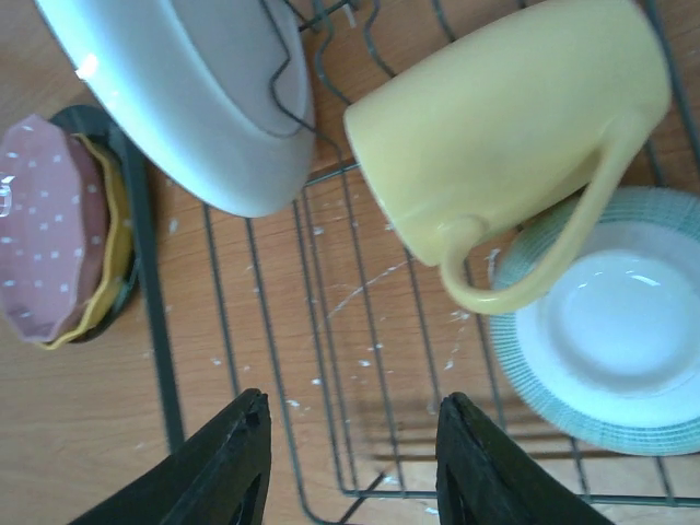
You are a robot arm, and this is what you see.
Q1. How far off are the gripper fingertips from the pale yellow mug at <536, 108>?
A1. 116 millimetres away.

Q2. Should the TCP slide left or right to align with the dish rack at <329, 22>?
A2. Left.

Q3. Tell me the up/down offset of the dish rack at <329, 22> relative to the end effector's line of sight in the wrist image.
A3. It's 82 millimetres up.

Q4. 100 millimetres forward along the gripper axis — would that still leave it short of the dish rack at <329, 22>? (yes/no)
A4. Yes

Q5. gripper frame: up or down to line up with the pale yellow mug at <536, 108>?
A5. It's up.

